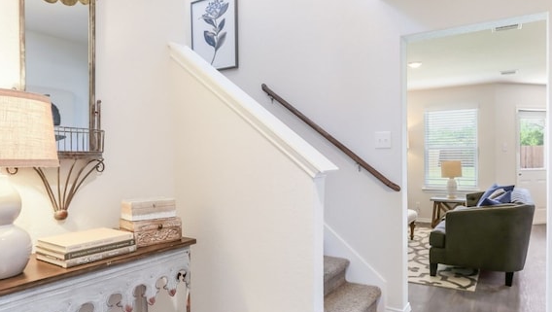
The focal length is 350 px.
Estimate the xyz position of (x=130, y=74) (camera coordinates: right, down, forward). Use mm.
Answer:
(-751, -423, 1867)

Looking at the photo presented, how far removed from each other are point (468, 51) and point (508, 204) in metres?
1.84

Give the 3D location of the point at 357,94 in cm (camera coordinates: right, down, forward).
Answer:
(63, -48, 273)

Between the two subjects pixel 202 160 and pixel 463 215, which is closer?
pixel 202 160

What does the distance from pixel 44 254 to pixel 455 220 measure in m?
3.27

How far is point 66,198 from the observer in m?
1.58

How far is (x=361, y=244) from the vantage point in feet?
8.88

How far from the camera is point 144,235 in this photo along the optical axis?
1554 millimetres

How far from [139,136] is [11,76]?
0.61m

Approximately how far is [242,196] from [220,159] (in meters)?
0.23

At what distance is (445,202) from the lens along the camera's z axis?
5432mm

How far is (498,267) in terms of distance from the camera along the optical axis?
3.20 metres

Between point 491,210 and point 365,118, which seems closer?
point 365,118

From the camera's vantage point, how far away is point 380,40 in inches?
103

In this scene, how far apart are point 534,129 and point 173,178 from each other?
646 centimetres

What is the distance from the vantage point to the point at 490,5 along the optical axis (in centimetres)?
225

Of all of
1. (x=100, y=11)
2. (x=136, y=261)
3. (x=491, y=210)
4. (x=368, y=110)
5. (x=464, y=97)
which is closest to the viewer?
(x=136, y=261)

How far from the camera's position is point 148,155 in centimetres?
194

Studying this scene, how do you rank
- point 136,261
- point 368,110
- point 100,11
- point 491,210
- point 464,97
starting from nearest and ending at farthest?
1. point 136,261
2. point 100,11
3. point 368,110
4. point 491,210
5. point 464,97

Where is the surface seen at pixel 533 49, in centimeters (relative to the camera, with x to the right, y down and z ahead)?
(294, -122, 394)

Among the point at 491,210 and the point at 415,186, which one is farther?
the point at 415,186

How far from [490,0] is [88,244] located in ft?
8.68

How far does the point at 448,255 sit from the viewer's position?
3403 mm
